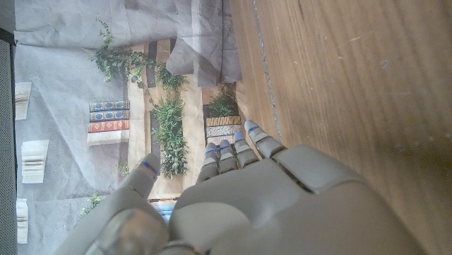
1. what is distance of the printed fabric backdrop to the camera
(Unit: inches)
It's 21.3 inches away.
